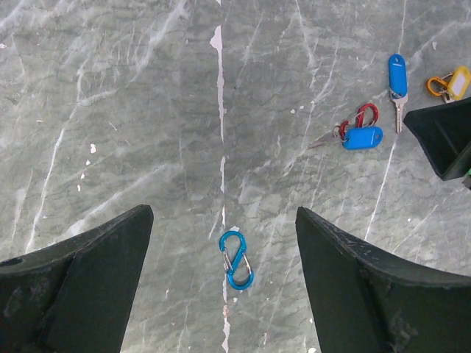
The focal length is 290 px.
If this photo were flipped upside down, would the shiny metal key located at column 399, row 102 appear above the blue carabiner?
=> no
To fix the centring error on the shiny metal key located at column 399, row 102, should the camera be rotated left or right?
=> right
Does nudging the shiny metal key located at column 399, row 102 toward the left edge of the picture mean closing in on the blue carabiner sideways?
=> yes
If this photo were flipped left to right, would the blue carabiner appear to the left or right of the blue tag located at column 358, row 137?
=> right
